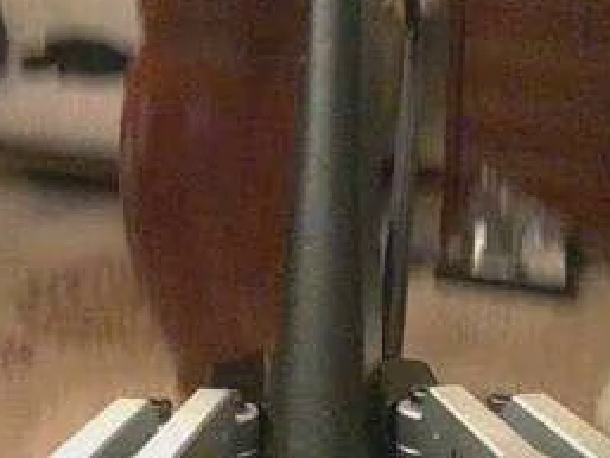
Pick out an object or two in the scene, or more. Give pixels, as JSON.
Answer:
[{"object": "clothes hanger", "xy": [340, 131]}]

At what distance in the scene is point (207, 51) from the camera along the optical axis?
291 mm

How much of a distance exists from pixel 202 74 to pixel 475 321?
244.7cm

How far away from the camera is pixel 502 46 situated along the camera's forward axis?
2.846 m

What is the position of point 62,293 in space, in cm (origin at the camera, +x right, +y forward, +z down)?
(-72.9, 279.8, 19.0)

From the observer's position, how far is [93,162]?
10.492 feet

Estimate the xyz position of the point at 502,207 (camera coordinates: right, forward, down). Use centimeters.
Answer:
(61.8, 298.3, -7.1)

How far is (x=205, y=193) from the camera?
304 millimetres

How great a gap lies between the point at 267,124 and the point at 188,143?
0.026 m

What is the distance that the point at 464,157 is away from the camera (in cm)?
302.4

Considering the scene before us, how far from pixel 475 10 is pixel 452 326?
0.956 metres

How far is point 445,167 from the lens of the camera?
3.084 metres

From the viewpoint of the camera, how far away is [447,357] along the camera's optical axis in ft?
8.121

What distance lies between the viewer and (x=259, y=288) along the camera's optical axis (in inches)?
12.31
